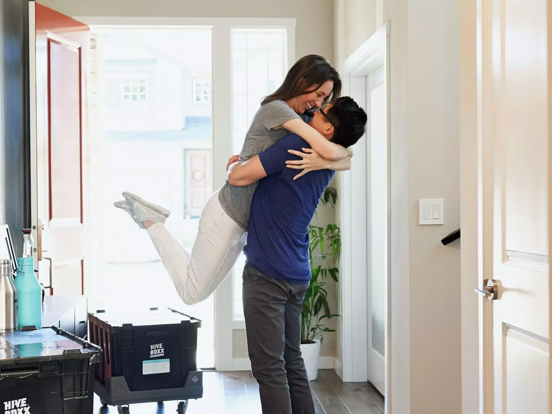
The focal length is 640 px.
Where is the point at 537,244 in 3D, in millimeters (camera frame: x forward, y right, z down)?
(1602, 652, 93)

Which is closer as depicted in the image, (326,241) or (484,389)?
(484,389)

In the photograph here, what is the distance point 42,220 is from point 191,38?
4.91 meters

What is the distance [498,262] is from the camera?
6.04 feet

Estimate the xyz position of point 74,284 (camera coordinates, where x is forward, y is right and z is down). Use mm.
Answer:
(4068, -1274, 493)

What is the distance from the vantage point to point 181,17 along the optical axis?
4.35 m

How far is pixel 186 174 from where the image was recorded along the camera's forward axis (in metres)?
9.24

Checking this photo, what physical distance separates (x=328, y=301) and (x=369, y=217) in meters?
0.69

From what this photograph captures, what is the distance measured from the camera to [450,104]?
2.81 metres

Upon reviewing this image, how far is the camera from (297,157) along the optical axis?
2292 millimetres

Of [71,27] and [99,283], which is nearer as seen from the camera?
[71,27]

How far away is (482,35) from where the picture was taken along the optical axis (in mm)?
1919

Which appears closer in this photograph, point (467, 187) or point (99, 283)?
point (467, 187)

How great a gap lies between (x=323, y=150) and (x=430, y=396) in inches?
49.9

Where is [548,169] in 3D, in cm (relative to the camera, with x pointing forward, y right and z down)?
(131, 56, -8)

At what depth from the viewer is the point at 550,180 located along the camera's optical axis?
1314mm

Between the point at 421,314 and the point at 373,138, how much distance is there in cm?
152

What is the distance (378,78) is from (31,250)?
2.20m

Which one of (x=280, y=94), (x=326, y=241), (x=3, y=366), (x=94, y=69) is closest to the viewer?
(x=3, y=366)

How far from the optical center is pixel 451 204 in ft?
9.24

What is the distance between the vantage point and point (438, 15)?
2.79m

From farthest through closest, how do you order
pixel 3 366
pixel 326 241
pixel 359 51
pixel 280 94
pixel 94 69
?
pixel 94 69 → pixel 326 241 → pixel 359 51 → pixel 280 94 → pixel 3 366

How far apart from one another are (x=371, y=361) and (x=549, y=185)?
2.91m
